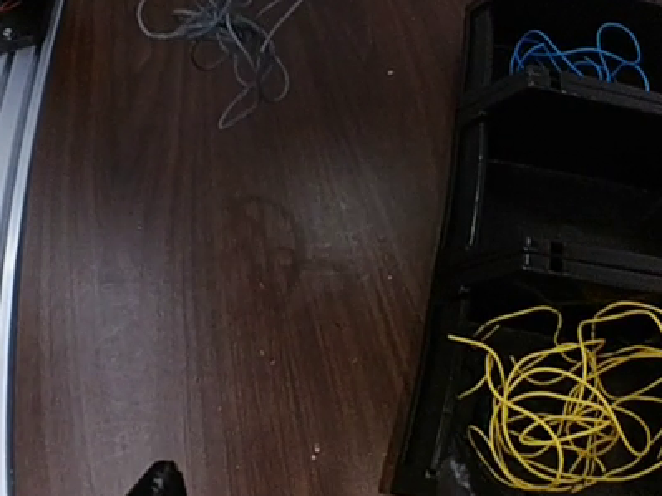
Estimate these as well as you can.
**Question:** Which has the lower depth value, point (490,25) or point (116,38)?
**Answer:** Point (490,25).

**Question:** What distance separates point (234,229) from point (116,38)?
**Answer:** 23.1 centimetres.

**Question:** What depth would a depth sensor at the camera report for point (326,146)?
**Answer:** 39.0 centimetres.

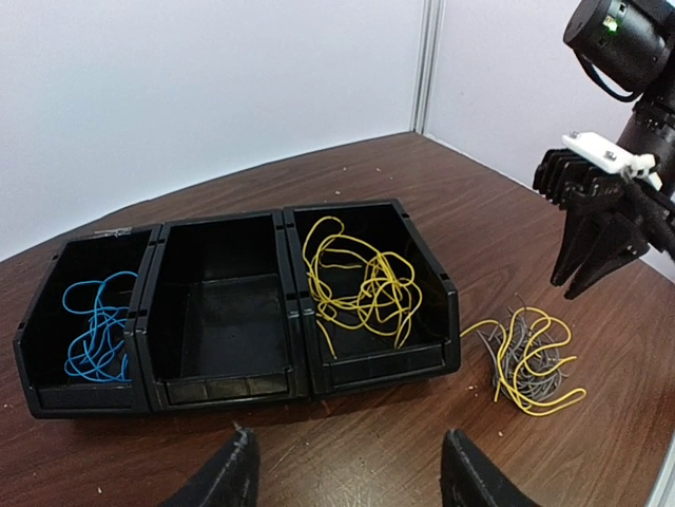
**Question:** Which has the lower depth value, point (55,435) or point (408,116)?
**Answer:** Point (55,435).

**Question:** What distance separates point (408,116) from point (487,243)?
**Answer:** 47.4 centimetres.

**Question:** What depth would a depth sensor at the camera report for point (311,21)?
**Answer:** 52.6 centimetres.

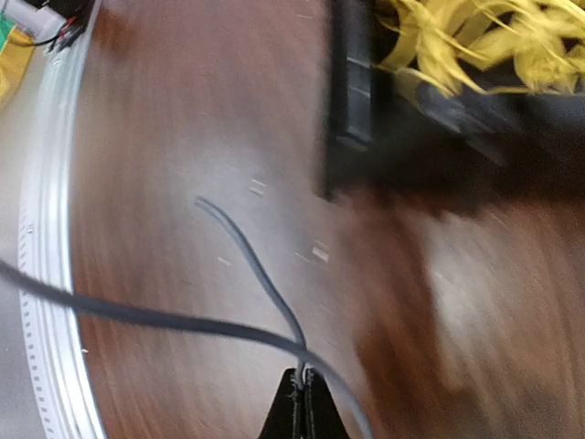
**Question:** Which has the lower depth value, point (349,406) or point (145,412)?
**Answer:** Point (349,406).

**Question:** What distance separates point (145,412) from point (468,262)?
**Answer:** 19.7 centimetres.

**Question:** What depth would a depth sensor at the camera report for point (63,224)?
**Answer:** 21.9 centimetres.

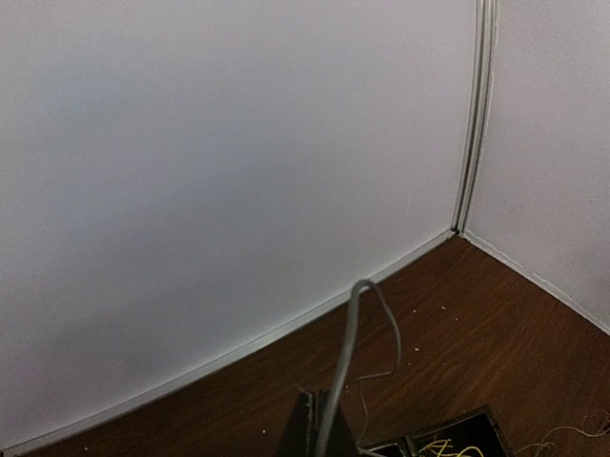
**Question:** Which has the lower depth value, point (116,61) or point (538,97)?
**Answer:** Point (116,61).

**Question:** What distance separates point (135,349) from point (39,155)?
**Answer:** 31.1 centimetres.

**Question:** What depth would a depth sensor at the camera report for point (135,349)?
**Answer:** 41.8 centimetres.

